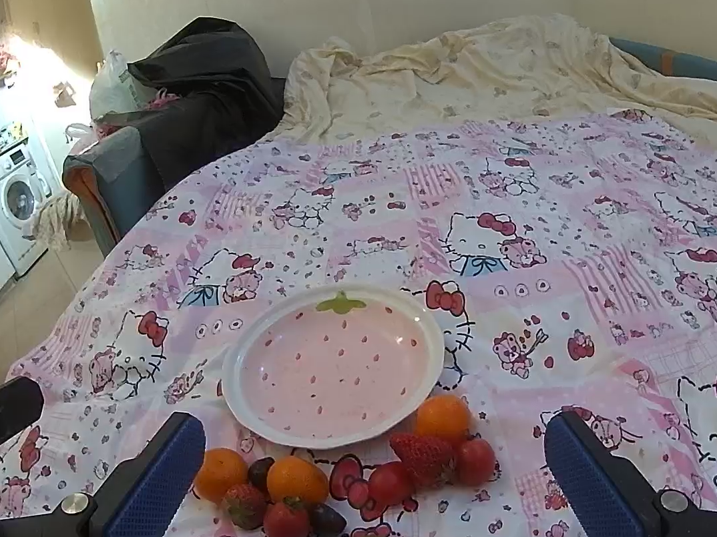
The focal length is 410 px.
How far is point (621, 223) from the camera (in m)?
0.454
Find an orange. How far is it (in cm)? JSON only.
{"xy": [223, 470], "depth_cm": 26.3}
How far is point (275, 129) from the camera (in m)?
1.190
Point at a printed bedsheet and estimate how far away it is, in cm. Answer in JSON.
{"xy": [597, 265], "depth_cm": 39.0}
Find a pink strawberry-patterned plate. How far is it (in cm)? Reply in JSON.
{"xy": [338, 361], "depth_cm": 38.6}
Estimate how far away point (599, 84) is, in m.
1.048
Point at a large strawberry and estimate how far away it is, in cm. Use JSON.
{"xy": [426, 458], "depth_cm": 24.4}
